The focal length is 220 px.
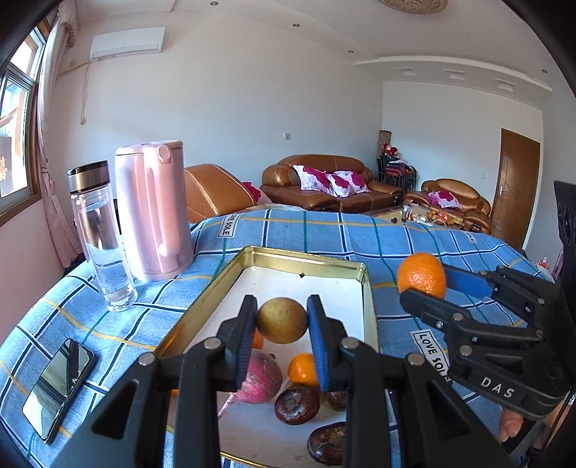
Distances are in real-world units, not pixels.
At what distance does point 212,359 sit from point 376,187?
3.64 meters

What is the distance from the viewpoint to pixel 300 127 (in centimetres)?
280.4

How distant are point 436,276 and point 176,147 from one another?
36.7cm

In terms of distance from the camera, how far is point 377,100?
352.6 cm

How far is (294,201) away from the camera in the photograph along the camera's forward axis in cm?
227.4

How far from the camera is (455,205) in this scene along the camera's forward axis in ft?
8.40

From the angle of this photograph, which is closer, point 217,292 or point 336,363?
point 336,363

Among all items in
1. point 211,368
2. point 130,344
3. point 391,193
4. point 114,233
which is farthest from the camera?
point 391,193

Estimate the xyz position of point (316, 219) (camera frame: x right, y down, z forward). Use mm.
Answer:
(73, -57, 461)

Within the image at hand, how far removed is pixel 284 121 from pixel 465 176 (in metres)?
3.31

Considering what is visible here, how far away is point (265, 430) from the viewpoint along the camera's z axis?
0.14 m

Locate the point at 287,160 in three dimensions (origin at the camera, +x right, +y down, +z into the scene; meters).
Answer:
(0.080, -1.144, 2.768)

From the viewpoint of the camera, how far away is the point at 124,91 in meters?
1.36

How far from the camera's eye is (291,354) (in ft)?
0.73

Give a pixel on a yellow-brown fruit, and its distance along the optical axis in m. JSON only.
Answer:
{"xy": [282, 319], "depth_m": 0.104}

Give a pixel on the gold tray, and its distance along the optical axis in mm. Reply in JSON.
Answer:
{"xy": [306, 257], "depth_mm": 347}

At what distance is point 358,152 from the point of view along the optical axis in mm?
3679

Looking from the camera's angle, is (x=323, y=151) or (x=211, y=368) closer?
(x=211, y=368)

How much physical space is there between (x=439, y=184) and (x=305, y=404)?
414.3 centimetres
